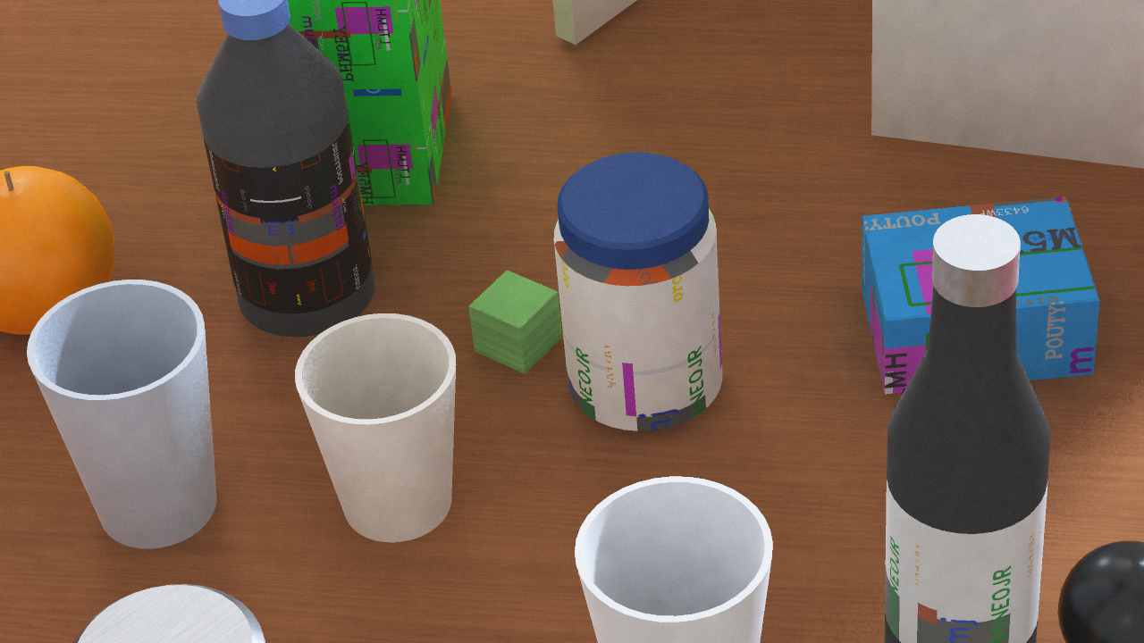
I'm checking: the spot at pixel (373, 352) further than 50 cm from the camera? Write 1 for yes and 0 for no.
1

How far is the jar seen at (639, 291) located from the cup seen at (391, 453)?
It's about 12.6 cm.

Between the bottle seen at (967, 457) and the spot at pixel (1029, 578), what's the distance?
Looks like 7.7 cm.

